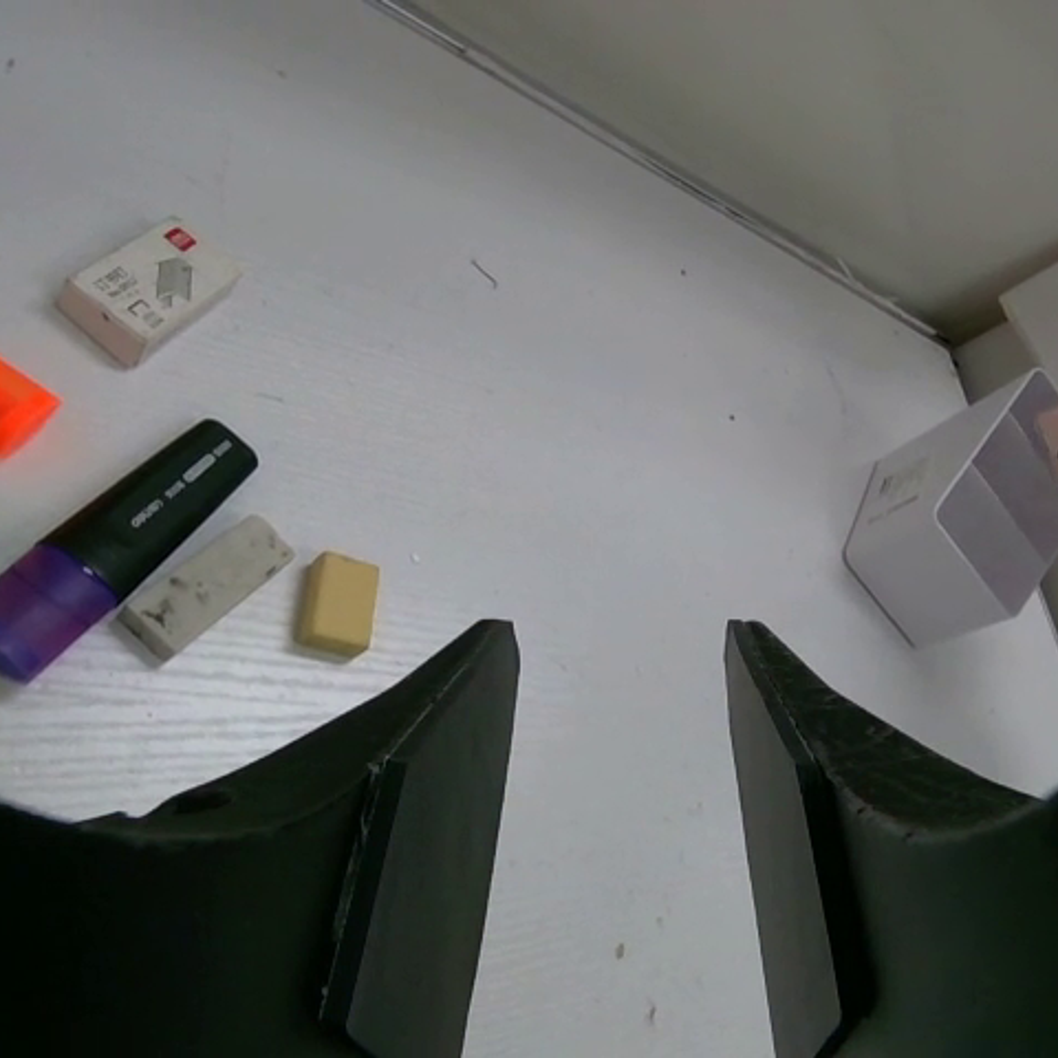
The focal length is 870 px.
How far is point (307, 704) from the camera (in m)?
0.290
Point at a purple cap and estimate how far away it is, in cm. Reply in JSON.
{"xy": [38, 613], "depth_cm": 23.2}
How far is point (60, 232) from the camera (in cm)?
29.6
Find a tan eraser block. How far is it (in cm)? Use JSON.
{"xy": [338, 602], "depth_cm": 30.0}
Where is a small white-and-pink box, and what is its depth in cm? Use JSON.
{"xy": [150, 292], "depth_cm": 29.3}
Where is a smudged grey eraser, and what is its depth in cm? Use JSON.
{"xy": [208, 591], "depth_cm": 27.1}
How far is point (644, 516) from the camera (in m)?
0.452
